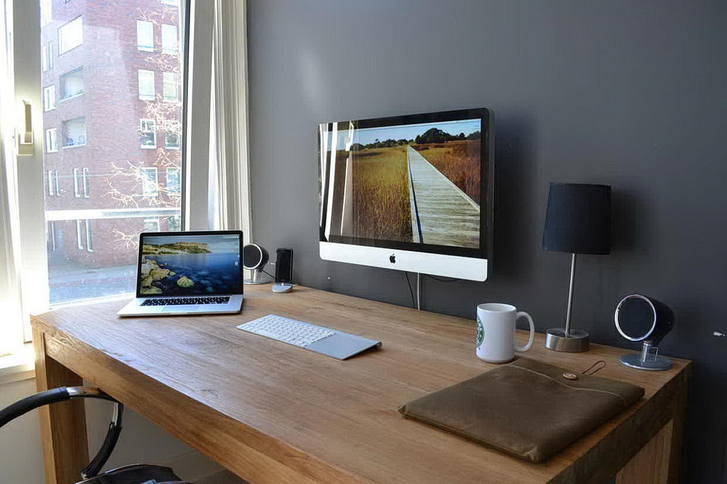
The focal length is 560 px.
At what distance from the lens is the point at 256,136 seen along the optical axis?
2584mm

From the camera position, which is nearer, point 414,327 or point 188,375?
point 188,375

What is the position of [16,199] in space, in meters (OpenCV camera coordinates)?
(-1.25, -0.15, 2.01)

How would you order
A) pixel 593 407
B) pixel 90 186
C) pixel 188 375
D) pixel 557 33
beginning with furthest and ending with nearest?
pixel 90 186, pixel 557 33, pixel 188 375, pixel 593 407

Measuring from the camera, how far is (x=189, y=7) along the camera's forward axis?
246 cm

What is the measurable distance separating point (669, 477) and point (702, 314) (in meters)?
0.39

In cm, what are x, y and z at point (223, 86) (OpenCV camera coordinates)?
(-64, -71, 253)

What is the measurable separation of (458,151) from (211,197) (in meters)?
1.37

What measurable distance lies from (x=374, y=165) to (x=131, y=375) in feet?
3.19

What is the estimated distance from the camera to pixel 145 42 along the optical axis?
7.77 ft

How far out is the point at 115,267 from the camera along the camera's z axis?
2346 millimetres

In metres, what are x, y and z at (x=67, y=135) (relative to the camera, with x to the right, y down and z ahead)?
(-1.15, -0.42, 2.17)

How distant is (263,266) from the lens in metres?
2.36

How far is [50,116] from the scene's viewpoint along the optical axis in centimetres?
210

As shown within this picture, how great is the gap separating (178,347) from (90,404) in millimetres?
857

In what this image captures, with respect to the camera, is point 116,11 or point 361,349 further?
point 116,11

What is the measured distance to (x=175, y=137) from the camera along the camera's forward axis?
2475 millimetres

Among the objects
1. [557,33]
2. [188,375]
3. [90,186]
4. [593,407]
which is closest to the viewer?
[593,407]

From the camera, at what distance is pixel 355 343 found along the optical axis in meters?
1.47

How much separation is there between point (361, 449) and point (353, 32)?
1.62 meters

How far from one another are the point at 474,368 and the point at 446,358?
0.09 metres

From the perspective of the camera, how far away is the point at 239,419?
1052 mm
